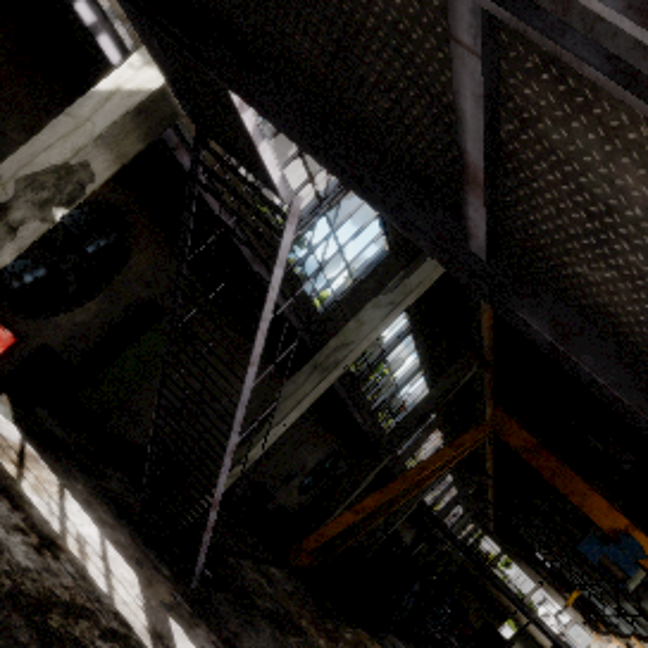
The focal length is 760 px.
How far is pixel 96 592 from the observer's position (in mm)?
8639

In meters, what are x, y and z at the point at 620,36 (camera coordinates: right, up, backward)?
(0.70, 0.67, -1.68)

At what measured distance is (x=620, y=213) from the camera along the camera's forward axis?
2.45 m

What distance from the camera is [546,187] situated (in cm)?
273

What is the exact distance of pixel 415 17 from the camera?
8.48ft

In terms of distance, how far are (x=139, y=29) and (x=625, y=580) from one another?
58.8ft

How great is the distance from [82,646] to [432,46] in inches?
259

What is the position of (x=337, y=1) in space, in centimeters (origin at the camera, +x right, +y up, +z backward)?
(7, 126, -297)

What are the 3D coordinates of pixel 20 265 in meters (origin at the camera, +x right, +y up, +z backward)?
(-6.71, 1.35, -18.35)

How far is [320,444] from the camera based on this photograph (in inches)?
1038

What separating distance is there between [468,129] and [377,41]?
1.86ft

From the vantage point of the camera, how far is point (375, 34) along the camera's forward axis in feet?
9.59

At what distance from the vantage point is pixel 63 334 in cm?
1313

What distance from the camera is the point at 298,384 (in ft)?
46.3

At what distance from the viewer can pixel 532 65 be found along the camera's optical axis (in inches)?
88.1
